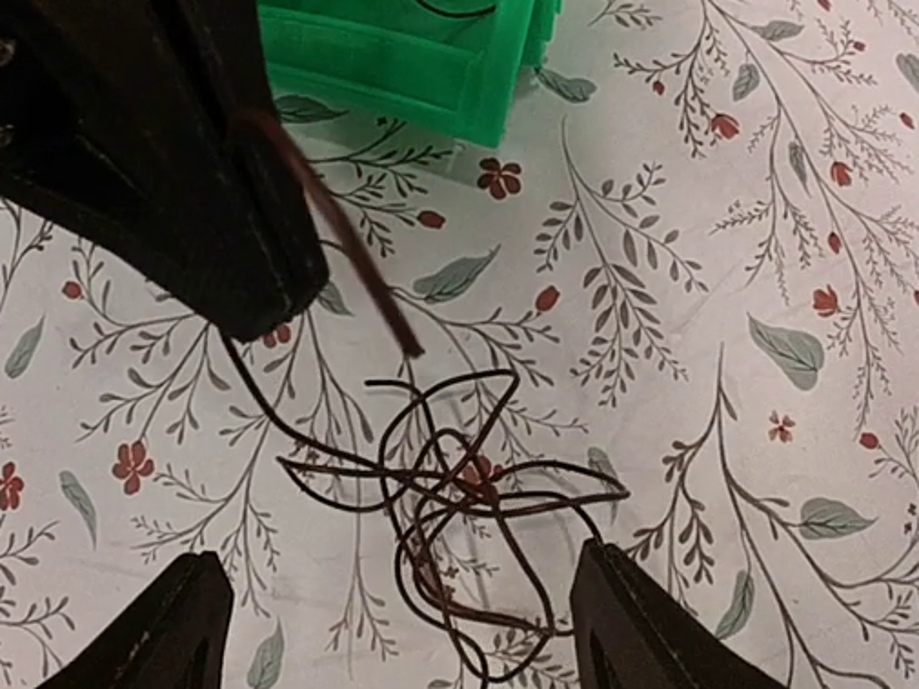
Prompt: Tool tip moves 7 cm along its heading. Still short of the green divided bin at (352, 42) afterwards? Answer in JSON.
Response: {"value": true}

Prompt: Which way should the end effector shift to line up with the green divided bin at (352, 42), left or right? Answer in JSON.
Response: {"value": "left"}

